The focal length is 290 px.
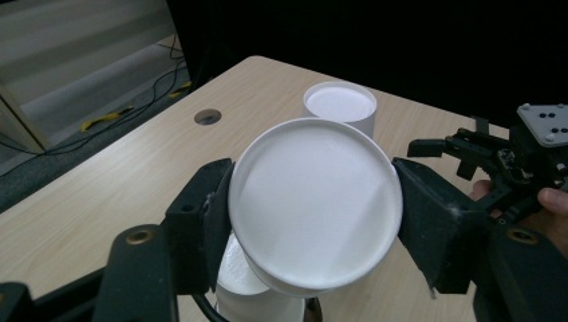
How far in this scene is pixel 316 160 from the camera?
93 millimetres

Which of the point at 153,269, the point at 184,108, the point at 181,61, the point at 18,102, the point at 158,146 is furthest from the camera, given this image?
the point at 181,61

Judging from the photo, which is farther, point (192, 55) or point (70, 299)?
point (192, 55)

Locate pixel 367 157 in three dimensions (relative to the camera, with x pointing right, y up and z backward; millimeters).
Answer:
(27, 1, -93)

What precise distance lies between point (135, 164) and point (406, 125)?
45.2 cm

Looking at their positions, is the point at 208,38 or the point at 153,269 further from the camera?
the point at 208,38

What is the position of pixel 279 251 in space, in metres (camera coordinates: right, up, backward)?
(-0.001, -0.027, -0.085)

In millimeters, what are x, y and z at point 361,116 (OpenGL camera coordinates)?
(53, 31, -199)

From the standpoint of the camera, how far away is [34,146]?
1.427 m

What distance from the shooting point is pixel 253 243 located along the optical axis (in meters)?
0.086

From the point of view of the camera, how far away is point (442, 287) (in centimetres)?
7.3

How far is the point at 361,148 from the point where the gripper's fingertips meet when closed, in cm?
2.6

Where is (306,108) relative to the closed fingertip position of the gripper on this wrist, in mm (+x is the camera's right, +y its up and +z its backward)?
(6, 44, -95)

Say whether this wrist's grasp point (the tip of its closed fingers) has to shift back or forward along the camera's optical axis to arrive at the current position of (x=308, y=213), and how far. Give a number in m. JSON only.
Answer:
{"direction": "back", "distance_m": 0.024}

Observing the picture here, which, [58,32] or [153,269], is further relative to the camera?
[58,32]

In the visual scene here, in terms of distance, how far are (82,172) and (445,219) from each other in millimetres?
500

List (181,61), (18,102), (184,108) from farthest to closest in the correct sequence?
(181,61)
(18,102)
(184,108)

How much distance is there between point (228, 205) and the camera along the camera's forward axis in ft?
0.287

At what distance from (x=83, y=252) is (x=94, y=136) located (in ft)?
4.777

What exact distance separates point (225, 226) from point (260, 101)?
19.46 inches

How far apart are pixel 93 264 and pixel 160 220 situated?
3.34 inches

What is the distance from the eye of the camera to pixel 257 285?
17.4cm

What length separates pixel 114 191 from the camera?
0.409m

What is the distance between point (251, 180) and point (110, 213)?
368mm

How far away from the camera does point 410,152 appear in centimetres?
33.9

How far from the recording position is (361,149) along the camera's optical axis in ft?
0.307

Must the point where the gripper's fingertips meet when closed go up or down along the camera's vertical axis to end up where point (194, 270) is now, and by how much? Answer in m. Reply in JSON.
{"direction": "down", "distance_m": 0.021}
